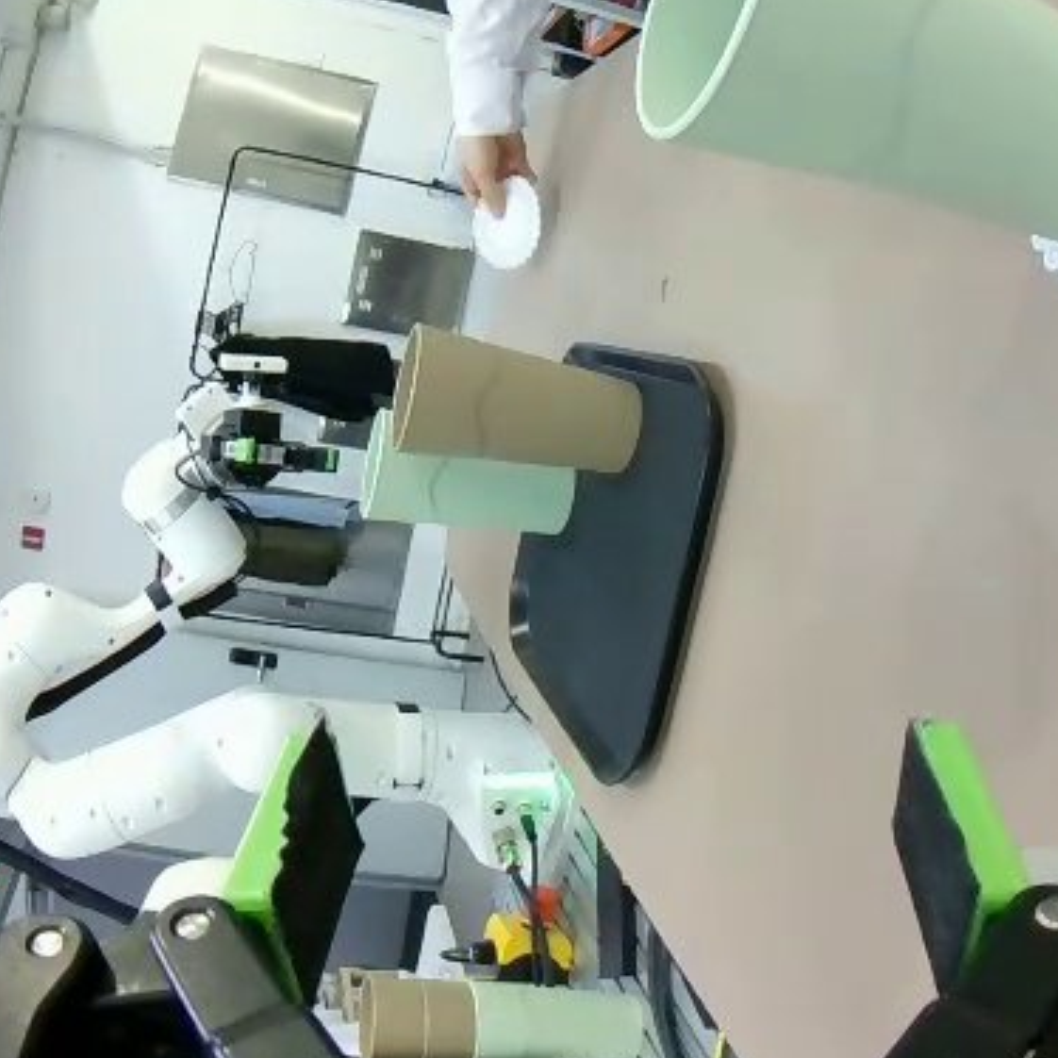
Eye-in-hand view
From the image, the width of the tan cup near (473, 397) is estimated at 6.8 cm.
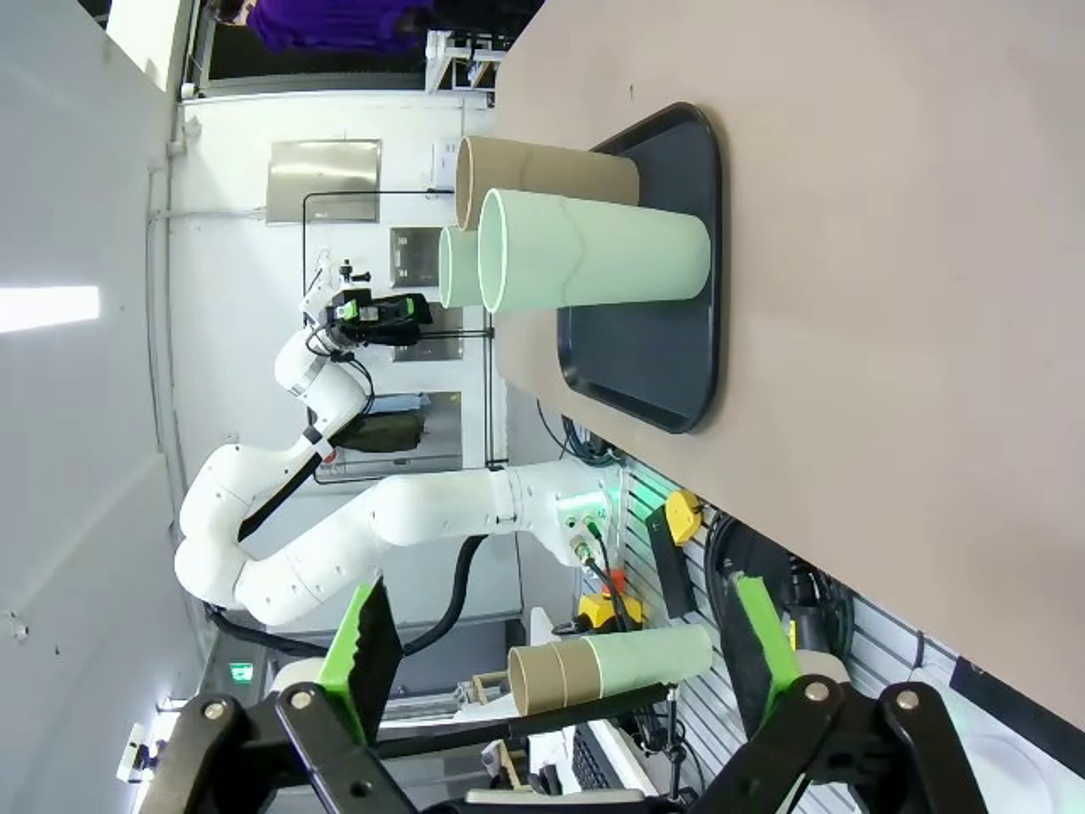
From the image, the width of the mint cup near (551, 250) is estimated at 7.3 cm.
